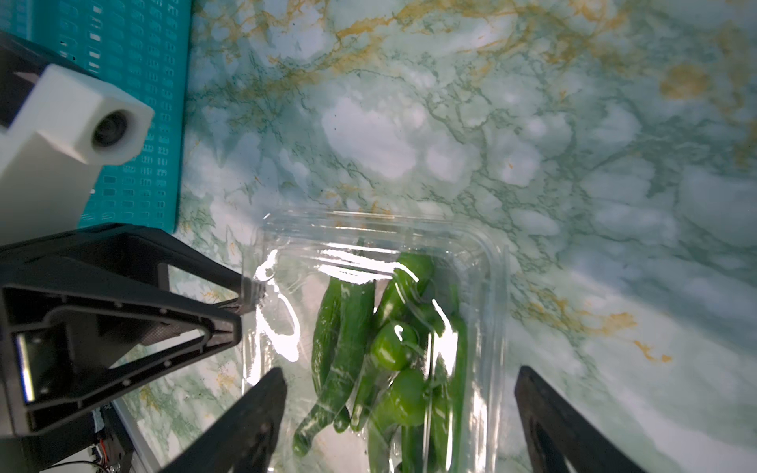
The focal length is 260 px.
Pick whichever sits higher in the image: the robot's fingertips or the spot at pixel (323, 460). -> In the image, the robot's fingertips appear higher than the spot at pixel (323, 460).
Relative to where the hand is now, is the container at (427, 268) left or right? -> Right, that's it.
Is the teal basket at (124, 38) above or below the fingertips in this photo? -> The teal basket at (124, 38) appears above the fingertips in the photo.
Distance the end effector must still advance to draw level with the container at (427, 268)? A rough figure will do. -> About 2 inches, forward only.
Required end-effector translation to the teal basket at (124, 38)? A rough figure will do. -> 9 inches to the left, 5 inches up and 8 inches forward to reach the teal basket.
